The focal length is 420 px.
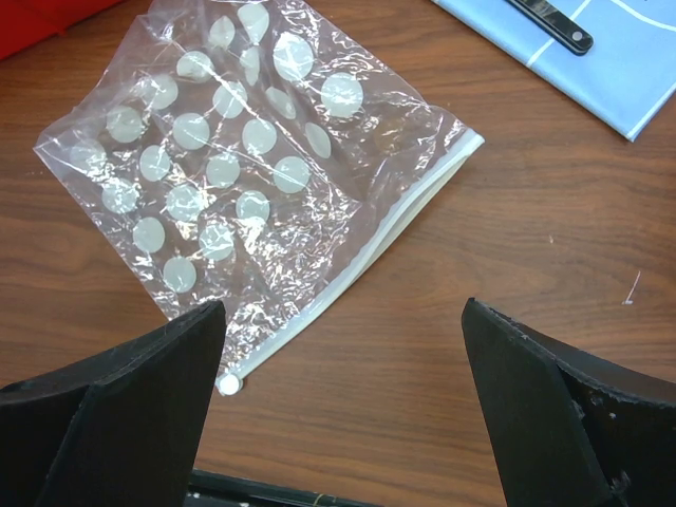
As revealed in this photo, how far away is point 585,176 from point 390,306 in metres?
0.164

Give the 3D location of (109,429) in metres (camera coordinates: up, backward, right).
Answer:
(-0.032, -0.077, -0.044)

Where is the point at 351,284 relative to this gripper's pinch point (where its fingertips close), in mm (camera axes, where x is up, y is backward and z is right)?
(0, -158, 5)

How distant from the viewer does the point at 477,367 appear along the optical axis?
0.132 metres

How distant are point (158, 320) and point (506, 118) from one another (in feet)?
1.038

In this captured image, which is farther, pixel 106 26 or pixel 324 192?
pixel 106 26

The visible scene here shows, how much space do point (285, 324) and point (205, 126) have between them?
0.575 feet

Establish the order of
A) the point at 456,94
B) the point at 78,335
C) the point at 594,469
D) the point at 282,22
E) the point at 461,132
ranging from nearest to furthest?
the point at 594,469
the point at 461,132
the point at 282,22
the point at 456,94
the point at 78,335

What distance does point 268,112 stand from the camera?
0.333 meters

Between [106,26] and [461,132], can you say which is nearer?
[461,132]

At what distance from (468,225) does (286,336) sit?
160 mm

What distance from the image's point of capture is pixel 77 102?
373mm

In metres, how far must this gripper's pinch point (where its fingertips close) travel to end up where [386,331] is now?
0.167

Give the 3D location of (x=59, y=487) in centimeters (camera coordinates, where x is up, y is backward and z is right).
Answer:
(-3.7, -6.7, -4.7)

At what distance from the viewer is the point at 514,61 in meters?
0.298

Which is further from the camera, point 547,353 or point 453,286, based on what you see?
point 453,286

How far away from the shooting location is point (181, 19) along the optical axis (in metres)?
0.335

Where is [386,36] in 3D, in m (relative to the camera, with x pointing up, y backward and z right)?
(0.172, -0.318, 0.030)

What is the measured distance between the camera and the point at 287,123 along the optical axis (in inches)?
12.97

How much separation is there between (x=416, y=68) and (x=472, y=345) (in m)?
0.246

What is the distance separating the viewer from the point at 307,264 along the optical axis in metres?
0.323

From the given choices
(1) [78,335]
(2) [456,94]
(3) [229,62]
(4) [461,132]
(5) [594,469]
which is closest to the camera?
(5) [594,469]

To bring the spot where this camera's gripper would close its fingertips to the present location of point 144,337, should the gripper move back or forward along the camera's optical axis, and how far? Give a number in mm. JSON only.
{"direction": "back", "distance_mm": 45}

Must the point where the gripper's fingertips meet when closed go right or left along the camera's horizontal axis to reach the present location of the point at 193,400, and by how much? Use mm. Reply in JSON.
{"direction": "left", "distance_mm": 42}

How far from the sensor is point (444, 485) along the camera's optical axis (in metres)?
0.297

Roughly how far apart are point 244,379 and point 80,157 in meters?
0.232

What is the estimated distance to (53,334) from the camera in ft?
1.209
